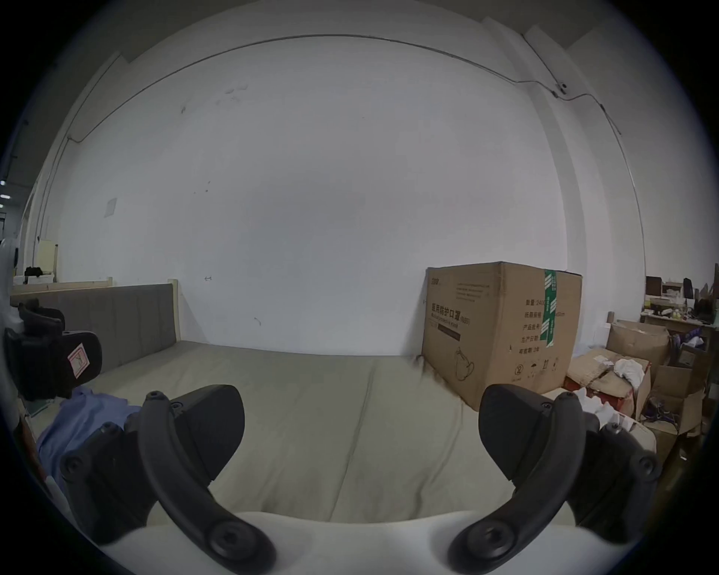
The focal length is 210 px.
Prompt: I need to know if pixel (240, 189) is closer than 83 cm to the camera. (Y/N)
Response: N

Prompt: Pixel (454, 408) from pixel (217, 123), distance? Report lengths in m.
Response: The real-world distance between pixel (454, 408) and pixel (217, 123) is approximately 2.111 m.

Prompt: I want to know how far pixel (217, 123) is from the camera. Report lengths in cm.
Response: From the viewpoint of this photo, pixel (217, 123) is 98.9 cm away.

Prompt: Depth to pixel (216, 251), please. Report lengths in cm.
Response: Measured from the camera, pixel (216, 251) is 104.6 cm away.

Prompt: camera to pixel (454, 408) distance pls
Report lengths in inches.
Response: Relative to the camera, pixel (454, 408) sits at a depth of 23.5 in.

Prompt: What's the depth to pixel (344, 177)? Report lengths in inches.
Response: The camera sees pixel (344, 177) at a depth of 43.0 in.

